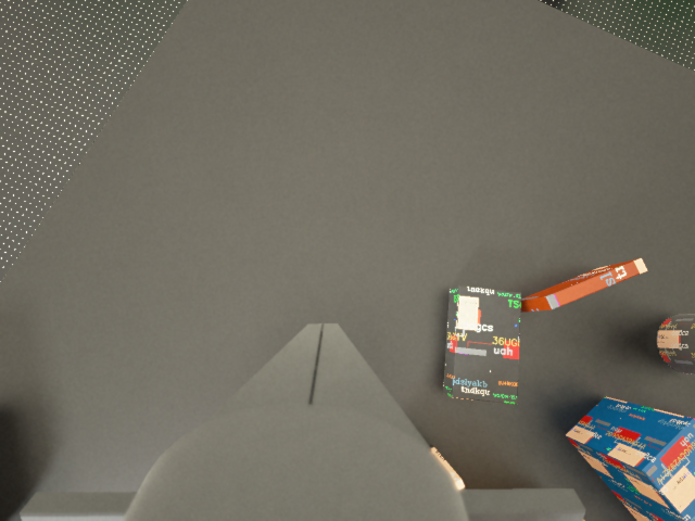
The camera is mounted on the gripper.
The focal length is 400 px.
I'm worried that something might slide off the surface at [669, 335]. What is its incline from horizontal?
roughly 90 deg
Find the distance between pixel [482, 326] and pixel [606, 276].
roughly 10.4 centimeters
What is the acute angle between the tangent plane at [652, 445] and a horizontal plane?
roughly 90 deg
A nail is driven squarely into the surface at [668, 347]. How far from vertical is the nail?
roughly 90 deg
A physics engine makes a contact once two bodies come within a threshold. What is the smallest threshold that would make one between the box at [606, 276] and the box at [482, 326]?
roughly 0.8 centimeters
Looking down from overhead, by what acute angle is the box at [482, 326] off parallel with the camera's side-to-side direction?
roughly 84 deg
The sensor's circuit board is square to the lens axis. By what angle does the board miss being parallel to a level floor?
roughly 10 deg
